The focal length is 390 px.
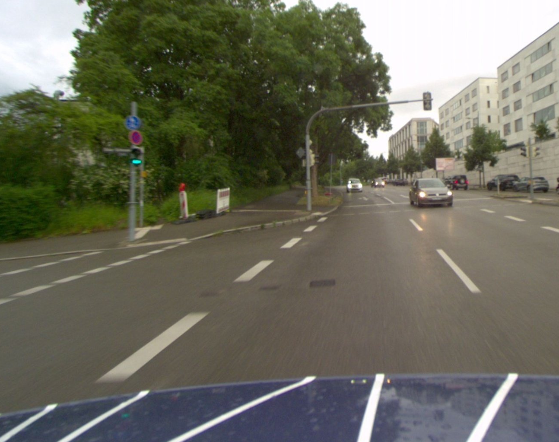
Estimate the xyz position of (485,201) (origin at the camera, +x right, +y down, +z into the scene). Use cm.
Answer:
(1141, -96, 1981)

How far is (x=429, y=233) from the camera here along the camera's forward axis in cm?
1053

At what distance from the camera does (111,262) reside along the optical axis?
10614 millimetres

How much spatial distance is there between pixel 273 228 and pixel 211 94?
9543 millimetres

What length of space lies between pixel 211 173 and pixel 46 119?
6.80 metres

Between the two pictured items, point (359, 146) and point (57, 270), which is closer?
point (57, 270)

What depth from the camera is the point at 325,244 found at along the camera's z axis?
406 inches

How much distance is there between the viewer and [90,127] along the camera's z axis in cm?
1679

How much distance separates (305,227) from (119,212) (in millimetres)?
7557

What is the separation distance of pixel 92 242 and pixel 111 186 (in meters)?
3.95

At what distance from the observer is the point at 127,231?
1583 cm

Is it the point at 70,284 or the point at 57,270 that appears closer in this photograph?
the point at 70,284

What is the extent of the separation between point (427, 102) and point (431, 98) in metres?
0.45

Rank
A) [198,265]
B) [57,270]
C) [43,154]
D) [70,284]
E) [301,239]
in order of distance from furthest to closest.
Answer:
[43,154]
[301,239]
[57,270]
[198,265]
[70,284]

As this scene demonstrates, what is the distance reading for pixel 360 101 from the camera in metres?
29.3

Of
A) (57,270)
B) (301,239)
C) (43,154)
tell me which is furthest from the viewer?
(43,154)

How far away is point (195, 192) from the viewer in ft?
66.1

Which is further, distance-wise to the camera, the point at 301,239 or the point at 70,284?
the point at 301,239

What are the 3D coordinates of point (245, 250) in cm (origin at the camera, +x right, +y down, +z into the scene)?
(-68, 69, 1041)

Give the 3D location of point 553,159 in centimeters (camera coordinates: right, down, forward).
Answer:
(3044, -663, 3752)

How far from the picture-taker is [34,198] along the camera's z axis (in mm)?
15613

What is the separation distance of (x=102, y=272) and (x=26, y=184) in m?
11.7

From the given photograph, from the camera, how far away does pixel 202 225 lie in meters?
16.0
